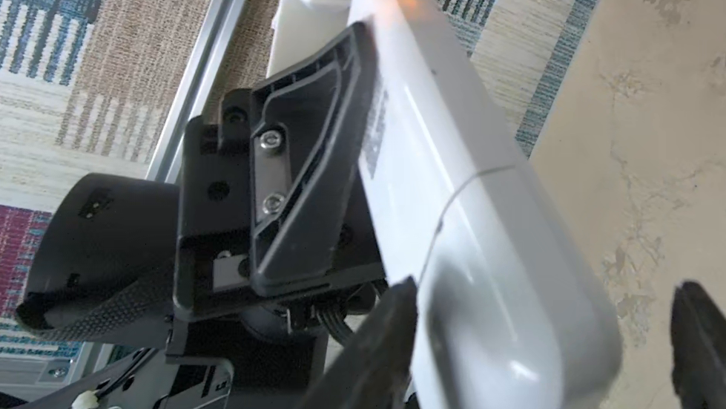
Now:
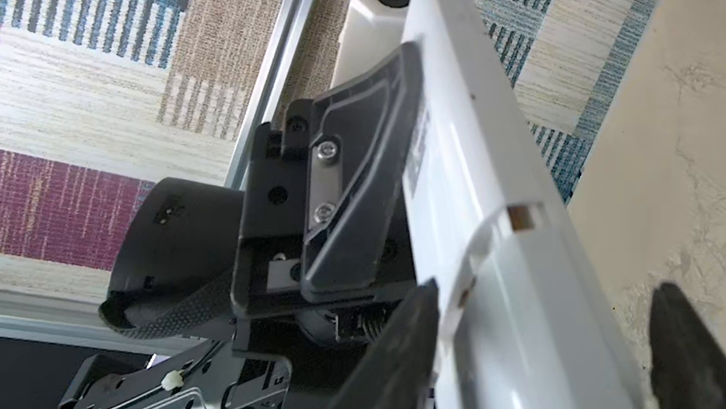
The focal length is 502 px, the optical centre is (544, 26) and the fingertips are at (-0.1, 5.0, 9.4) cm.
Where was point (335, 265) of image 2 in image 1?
[289, 254]
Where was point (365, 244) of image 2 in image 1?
[321, 231]
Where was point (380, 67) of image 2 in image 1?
[326, 50]
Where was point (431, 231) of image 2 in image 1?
[394, 210]
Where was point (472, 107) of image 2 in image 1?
[433, 82]
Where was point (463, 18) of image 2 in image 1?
out of view
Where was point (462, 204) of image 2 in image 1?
[430, 178]
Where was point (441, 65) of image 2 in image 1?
[396, 42]
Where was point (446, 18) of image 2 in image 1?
out of view
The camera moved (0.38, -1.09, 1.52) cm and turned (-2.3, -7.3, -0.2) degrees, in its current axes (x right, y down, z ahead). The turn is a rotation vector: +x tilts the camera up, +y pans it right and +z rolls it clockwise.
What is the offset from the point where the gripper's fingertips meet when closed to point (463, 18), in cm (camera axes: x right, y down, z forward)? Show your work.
Same point in image 1: out of view, so can't triangulate
Estimated depth ≈ 14.2 cm
Right of the camera = (x - centre x) * depth / focal length = (463 - 544) * 14.2 / 502 = -2.3 cm
Down from the camera = (y - centre y) * depth / focal length = (18 - 26) * 14.2 / 502 = -0.2 cm
From the fingertips = (right, down, depth) - fingertips = (-2.3, -0.2, 14.2) - (-0.1, 5.0, 9.4) = (-2.2, -5.2, 4.8) cm
Between the fingers? no
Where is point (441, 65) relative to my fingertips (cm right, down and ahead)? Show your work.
Same point in image 1: (396, 42)
Lens distortion: small
With the camera's turn undone = (396, 42) rotated by (2.3, 7.3, 0.2) degrees = (463, 21)
Disparity in y = 21 - 65 = -44 px
Pixels from centre = 21 - 26 = -5 px
Depth = (focal length * move down - pixels from centre * move ahead) / disparity = (502 * (-1.09) - (-5) * 1.52) / (-44) = (-547.18 - (-7.6)) / (-44) = -539.58 / (-44) = 12.3 cm
Right of the camera = (x - centre x) * depth / focal length = (441 - 544) * 12.3 / 502 = -2.5 cm
Down from the camera = (y - centre y) * depth / focal length = (65 - 26) * 12.3 / 502 = 1.0 cm
From the fingertips = (right, down, depth) - fingertips = (-2.5, 1.0, 12.3) - (-0.1, 5.0, 9.4) = (-2.4, -4.0, 2.9) cm
Between the fingers? no
